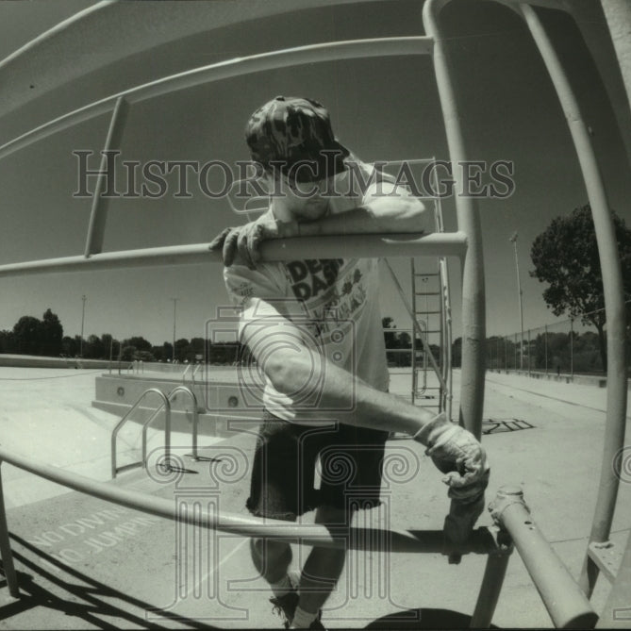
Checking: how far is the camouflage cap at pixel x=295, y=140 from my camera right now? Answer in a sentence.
Along the camera's viewing axis, the camouflage cap at pixel x=295, y=140 is 98.3 cm out.
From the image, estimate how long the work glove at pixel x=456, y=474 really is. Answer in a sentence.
In the real world, the longest dimension of the work glove at pixel x=456, y=474 is about 22.0 cm.
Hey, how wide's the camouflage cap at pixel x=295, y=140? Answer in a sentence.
In reality, the camouflage cap at pixel x=295, y=140 is 19.9 cm wide.
